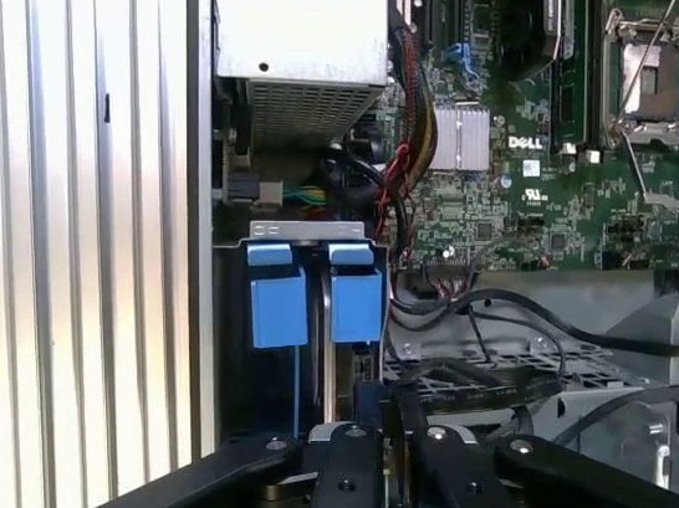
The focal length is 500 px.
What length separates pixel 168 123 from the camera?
33.0 centimetres

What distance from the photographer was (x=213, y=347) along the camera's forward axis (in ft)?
0.57

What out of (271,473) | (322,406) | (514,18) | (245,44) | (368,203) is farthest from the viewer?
(514,18)

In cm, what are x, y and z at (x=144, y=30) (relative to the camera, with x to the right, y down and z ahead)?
(-12.9, -14.8, 32.4)

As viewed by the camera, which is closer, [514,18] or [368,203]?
[368,203]

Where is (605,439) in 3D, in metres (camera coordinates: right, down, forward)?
(0.140, 0.098, 0.256)

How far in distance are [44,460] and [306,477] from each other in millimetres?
304

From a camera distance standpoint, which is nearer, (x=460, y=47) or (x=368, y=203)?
(x=368, y=203)

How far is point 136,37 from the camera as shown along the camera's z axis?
32.3 cm

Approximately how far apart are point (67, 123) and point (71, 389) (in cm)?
17.3

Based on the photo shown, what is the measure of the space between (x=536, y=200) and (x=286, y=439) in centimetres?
30.3

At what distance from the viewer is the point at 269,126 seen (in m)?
0.25

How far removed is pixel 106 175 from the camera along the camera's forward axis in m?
0.32

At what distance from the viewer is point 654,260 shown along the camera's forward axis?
1.223 ft

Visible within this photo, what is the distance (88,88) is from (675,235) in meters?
0.44

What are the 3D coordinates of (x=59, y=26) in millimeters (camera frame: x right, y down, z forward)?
(-179, -146, 313)

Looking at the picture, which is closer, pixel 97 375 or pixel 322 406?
pixel 322 406

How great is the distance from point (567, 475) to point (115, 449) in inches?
12.63

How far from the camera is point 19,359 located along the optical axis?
1.034ft

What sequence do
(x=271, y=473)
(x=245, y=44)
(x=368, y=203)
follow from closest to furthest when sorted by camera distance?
(x=271, y=473) → (x=245, y=44) → (x=368, y=203)

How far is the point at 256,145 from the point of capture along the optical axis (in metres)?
0.31

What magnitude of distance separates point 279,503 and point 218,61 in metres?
0.14

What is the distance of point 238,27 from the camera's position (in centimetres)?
17.2
